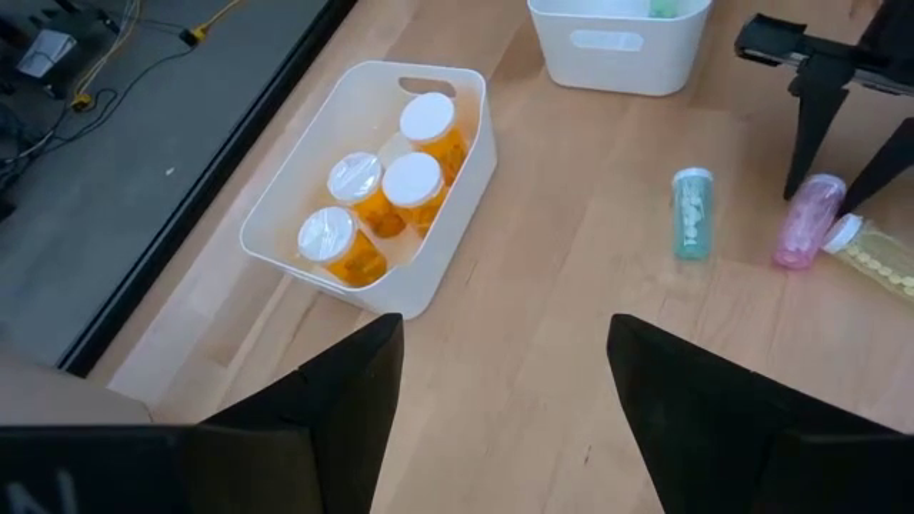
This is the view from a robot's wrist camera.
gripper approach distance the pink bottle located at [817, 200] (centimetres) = 20
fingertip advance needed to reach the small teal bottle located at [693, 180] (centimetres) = 24
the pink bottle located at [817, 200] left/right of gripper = right
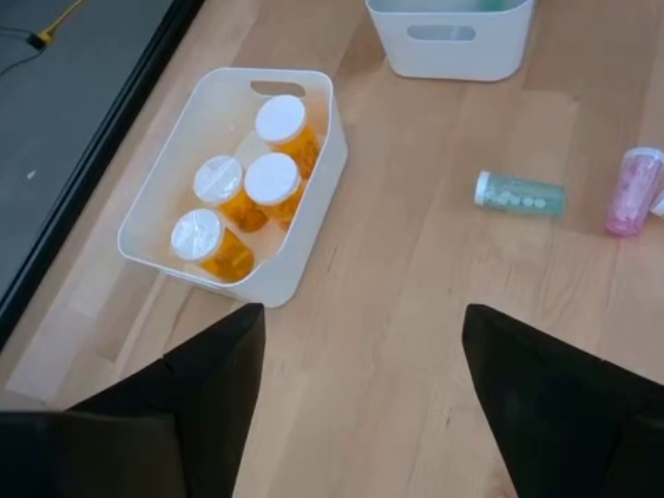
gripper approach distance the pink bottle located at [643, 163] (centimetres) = 23
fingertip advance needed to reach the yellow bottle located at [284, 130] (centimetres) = 29
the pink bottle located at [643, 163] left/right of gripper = right
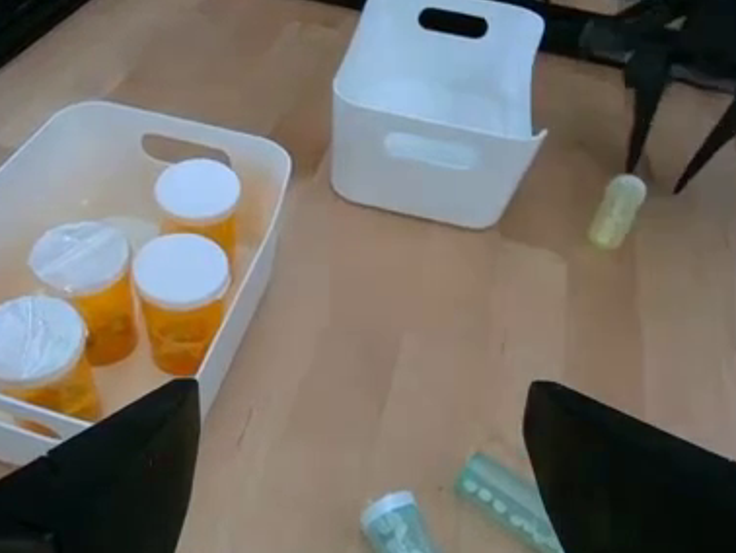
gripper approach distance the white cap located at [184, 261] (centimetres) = 19
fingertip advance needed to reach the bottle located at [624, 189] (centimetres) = 34
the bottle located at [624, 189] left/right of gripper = right
